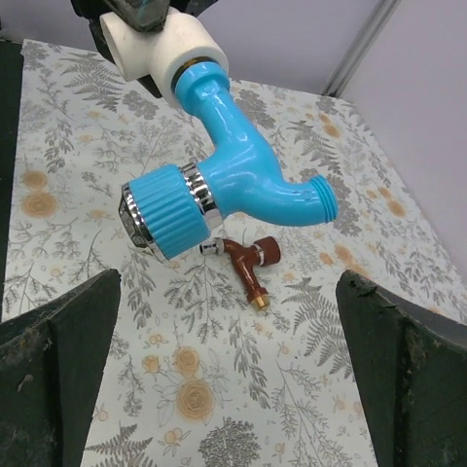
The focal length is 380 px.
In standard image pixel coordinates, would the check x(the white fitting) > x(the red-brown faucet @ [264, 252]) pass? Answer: no
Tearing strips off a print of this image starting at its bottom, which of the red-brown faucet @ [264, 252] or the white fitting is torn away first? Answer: the red-brown faucet
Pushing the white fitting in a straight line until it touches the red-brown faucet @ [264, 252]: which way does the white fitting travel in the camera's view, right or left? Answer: right
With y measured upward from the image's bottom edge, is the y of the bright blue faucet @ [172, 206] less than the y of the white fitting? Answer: yes
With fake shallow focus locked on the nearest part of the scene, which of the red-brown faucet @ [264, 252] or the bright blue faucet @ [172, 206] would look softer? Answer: the red-brown faucet
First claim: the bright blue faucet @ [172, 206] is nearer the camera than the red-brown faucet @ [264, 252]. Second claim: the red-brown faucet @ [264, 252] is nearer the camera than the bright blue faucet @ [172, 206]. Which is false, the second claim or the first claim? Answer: the second claim
